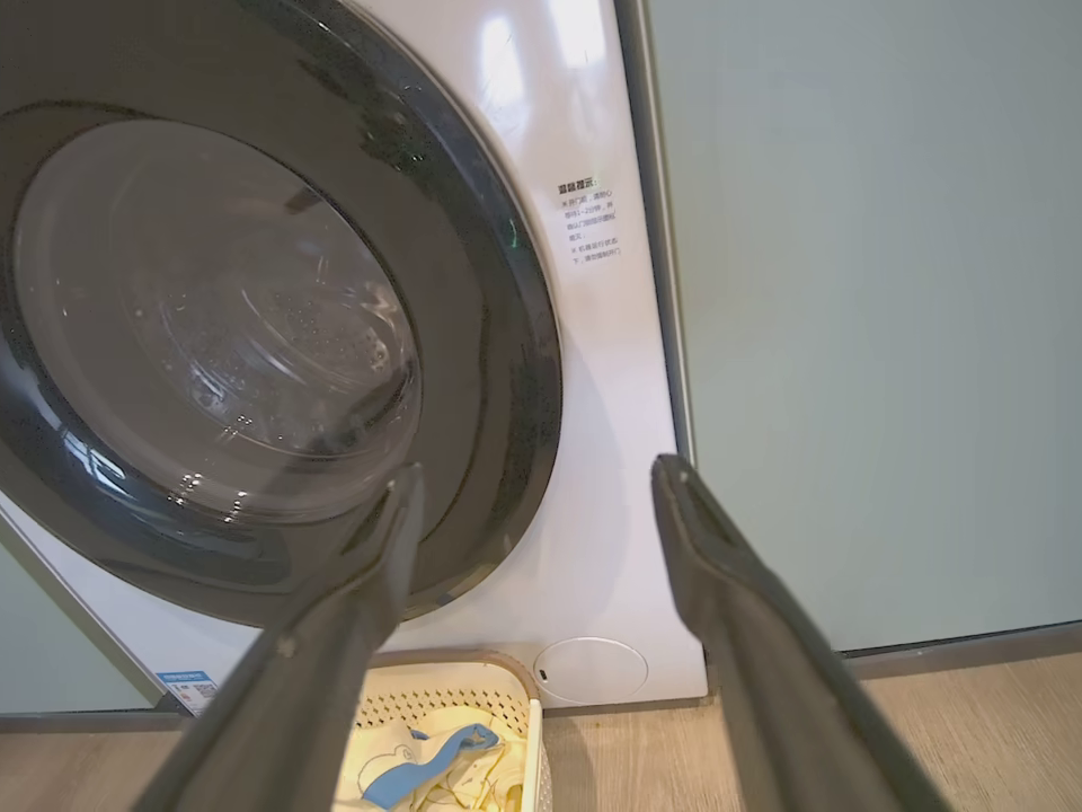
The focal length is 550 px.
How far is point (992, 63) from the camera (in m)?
0.268
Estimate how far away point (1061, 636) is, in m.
0.500
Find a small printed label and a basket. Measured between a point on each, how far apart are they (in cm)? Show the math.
Small printed label: at (590, 212), depth ≈ 31.3 cm
Basket: at (419, 680), depth ≈ 52.5 cm
Difference in the image plane ≈ 40.2 cm
Depth difference = 52.5 − 31.3 = 21.2 cm
Straight-line distance = √(difference in the image plane² + depth difference²) = √(40.2² + 21.2²) = 45.4 cm
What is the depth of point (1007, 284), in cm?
32.4
